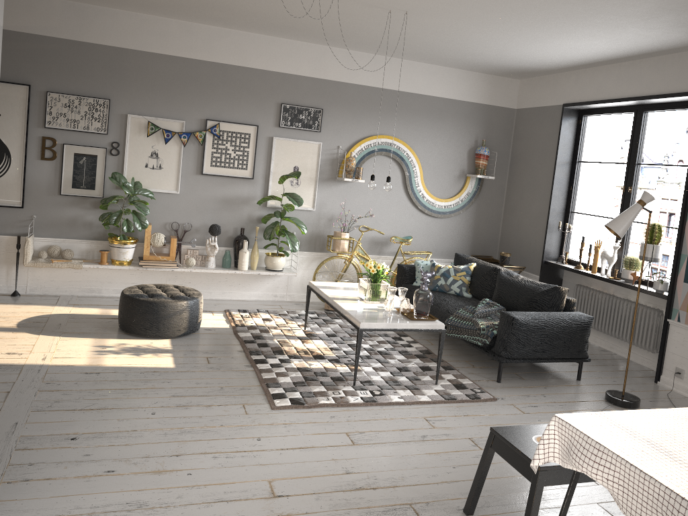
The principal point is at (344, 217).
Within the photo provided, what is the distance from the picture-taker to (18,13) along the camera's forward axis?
5.82 meters

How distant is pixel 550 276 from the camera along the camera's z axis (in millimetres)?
7038

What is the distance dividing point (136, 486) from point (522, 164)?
6.03 meters

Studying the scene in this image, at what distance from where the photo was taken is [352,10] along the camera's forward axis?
5172 millimetres

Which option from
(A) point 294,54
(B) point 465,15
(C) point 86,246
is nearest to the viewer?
(B) point 465,15

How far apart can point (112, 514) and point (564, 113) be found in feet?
19.8

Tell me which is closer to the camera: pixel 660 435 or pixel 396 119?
pixel 660 435

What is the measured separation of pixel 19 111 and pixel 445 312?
465 cm

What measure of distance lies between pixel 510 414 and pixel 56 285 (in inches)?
184

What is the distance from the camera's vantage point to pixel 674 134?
4206 cm

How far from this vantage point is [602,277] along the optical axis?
613cm

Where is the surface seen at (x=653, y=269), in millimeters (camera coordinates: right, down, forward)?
(22340, 3734, 42921)

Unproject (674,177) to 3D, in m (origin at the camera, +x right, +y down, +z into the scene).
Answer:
(23.24, -2.83, 41.76)

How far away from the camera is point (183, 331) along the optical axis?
5214 mm

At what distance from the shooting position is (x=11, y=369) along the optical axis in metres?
4.14

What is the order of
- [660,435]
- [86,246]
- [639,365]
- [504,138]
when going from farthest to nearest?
1. [504,138]
2. [86,246]
3. [639,365]
4. [660,435]

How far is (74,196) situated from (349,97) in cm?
320

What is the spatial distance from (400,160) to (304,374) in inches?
136

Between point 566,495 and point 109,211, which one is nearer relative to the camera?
point 566,495

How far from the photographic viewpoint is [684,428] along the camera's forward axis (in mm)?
2289

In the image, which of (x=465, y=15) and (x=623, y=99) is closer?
(x=465, y=15)

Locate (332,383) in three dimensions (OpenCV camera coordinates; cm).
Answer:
(-9, 125, 447)

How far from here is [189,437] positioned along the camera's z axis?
3.44 metres
